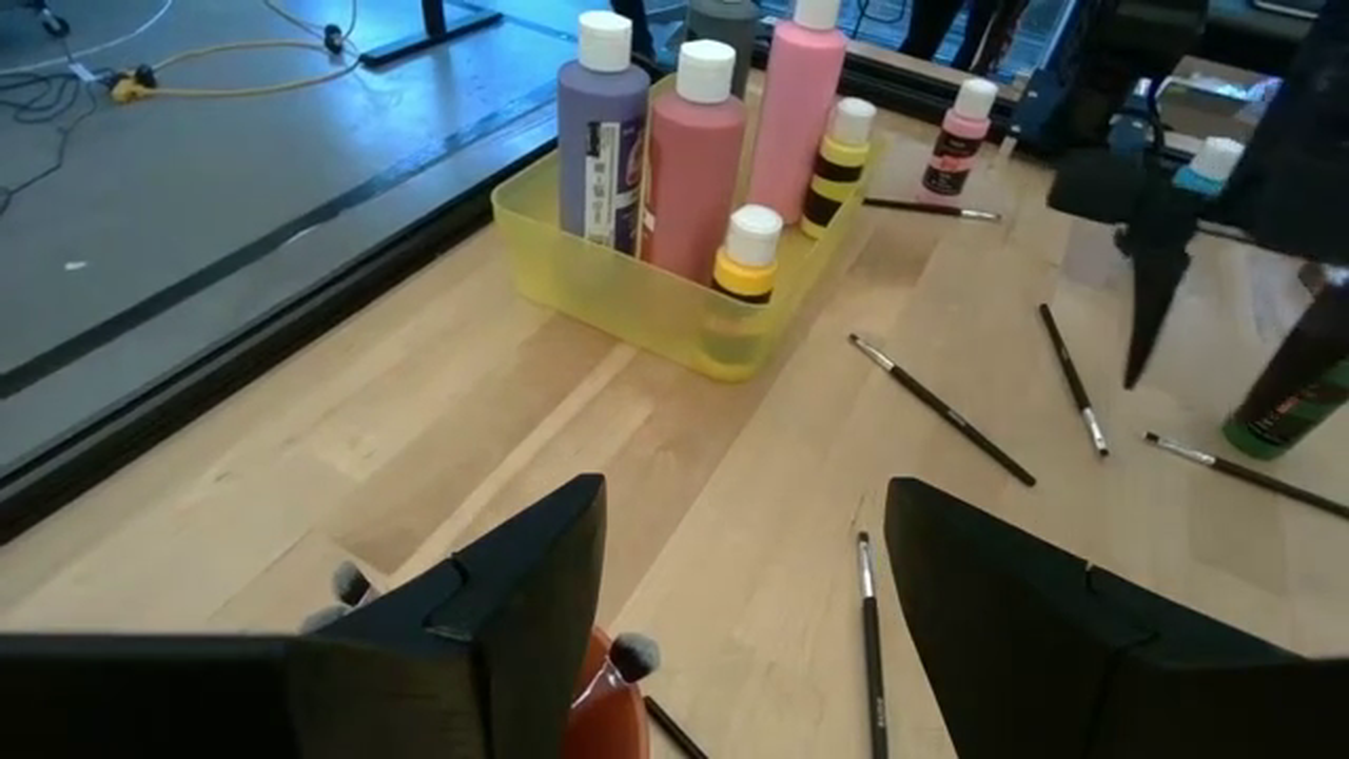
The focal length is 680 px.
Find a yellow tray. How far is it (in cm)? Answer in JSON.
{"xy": [713, 334], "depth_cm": 37.7}
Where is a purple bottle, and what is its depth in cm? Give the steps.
Pixel: (601, 83)
Edges: (559, 127), (643, 135)
Apparent size = sqrt((643 - 559)^2 + (135 - 127)^2) = 84 px
Actual size: about 4.6 cm
Distance from the camera = focal length * actual size / apparent size = 680 * 4.6 / 84 = 37.2 cm
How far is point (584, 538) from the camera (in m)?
0.089
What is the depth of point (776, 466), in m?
0.366
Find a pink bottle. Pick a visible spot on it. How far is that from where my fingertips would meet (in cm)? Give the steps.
Where the fingertips would meet: pixel (744, 505), depth: about 11.0 cm
Pink bottle: pixel (808, 51), depth: about 43.8 cm
Forward = object depth - fingertip depth = 43.8 - 11.0 = 32.8 cm
Right of the fingertips: about 7.2 cm
Down from the fingertips: about -23.5 cm
Straight-line distance = sqrt(forward^2 + right^2 + down^2) = sqrt(32.8^2 + 7.2^2 + (-23.5)^2) = 41.0 cm
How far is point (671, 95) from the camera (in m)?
0.343
